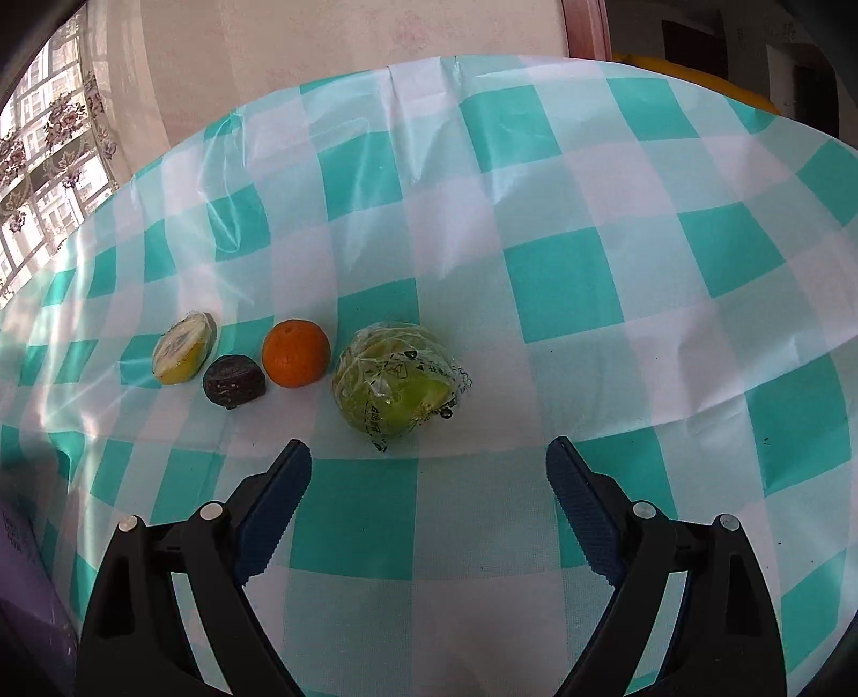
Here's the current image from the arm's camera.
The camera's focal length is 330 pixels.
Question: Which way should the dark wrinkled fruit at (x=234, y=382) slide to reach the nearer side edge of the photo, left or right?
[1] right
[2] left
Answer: 2

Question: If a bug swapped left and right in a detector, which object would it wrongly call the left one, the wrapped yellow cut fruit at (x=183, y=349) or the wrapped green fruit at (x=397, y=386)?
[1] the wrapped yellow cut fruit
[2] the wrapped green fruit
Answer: 2

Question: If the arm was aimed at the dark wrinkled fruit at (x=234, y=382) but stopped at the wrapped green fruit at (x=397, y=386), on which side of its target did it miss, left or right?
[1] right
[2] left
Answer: 1

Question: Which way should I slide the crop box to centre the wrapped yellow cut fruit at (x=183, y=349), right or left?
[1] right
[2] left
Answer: 2

